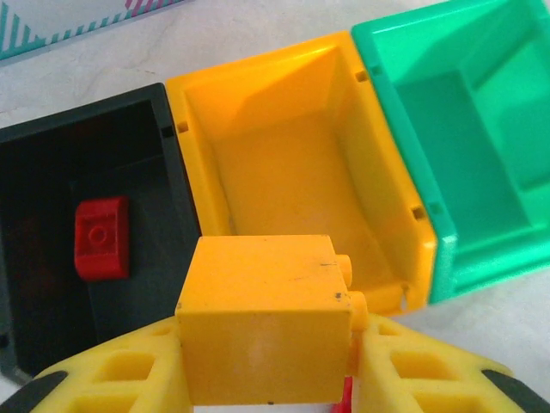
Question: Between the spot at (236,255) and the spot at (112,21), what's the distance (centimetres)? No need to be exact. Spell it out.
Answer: thirty-four centimetres

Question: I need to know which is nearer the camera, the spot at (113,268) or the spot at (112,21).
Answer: the spot at (113,268)

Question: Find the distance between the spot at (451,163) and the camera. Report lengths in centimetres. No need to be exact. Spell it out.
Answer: twenty-seven centimetres

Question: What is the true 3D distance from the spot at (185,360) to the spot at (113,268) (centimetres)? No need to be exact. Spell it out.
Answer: nineteen centimetres

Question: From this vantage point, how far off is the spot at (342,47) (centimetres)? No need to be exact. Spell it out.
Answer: twenty-one centimetres

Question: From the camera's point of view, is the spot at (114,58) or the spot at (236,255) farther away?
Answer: the spot at (114,58)

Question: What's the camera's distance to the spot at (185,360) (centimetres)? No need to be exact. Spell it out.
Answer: seven centimetres

